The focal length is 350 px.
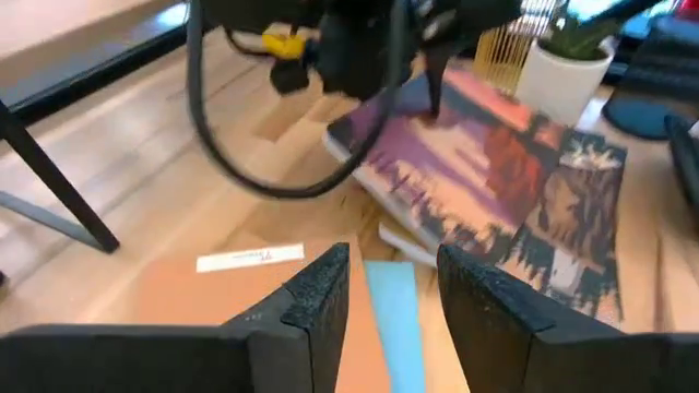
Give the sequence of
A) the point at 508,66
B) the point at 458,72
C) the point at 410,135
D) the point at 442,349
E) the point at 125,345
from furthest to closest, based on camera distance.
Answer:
the point at 508,66 > the point at 458,72 > the point at 410,135 > the point at 442,349 > the point at 125,345

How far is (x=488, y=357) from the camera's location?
0.065 metres

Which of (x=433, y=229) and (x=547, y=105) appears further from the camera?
(x=547, y=105)

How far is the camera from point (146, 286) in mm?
255

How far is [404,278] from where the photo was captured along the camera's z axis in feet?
0.852

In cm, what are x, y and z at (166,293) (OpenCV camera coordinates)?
(-13.4, 6.7, 25.2)

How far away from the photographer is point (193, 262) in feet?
0.886

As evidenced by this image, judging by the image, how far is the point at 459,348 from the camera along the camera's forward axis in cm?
7.7

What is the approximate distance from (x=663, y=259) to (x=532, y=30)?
29.4 centimetres

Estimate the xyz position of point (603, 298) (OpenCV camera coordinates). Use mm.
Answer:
(174, 69, 243)

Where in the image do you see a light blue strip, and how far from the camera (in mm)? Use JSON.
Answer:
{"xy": [394, 317], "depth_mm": 240}

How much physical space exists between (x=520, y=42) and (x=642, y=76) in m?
0.144

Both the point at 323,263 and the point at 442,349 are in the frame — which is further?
the point at 442,349

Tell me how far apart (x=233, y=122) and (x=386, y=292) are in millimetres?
262

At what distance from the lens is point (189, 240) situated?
0.932ft

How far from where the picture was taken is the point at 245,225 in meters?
0.295

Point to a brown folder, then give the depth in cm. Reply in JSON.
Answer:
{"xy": [251, 285], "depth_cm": 25.7}

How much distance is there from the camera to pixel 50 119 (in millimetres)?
400

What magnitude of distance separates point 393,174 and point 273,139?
0.544 feet
